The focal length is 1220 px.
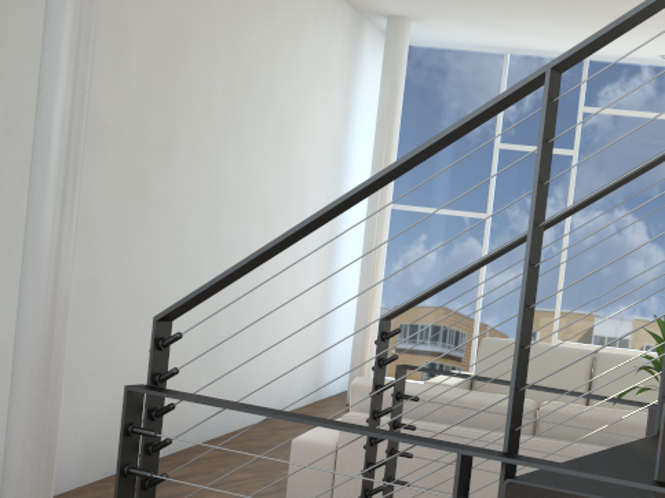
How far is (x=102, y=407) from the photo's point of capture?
4.70 metres

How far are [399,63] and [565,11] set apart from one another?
3.89 ft

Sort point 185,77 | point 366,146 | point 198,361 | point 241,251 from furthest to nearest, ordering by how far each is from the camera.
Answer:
1. point 366,146
2. point 241,251
3. point 198,361
4. point 185,77

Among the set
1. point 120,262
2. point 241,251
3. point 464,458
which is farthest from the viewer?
point 241,251

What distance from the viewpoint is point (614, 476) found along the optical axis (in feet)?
5.89

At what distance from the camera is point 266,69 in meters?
6.07

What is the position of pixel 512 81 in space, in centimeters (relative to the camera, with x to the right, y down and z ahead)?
(124, -115, 839)

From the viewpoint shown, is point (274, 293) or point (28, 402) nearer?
point (28, 402)

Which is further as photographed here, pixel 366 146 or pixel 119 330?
pixel 366 146

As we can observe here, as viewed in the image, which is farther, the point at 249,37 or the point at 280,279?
the point at 280,279

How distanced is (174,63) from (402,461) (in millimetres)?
1983

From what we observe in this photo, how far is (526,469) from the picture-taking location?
12.6 ft

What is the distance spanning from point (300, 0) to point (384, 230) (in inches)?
65.6

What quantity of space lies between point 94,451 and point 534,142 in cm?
457

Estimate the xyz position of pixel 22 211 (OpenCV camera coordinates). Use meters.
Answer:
(-0.98, -0.12, 4.02)

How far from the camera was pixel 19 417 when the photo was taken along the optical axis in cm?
360

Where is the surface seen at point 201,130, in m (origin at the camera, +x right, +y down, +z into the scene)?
(-0.56, -0.51, 5.37)

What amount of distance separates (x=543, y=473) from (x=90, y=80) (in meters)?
2.13

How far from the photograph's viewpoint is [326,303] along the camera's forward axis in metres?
7.56

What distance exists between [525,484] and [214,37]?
3.72 m

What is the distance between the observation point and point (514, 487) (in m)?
1.97

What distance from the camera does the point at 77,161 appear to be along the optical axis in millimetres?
3624

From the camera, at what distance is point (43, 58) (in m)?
3.61
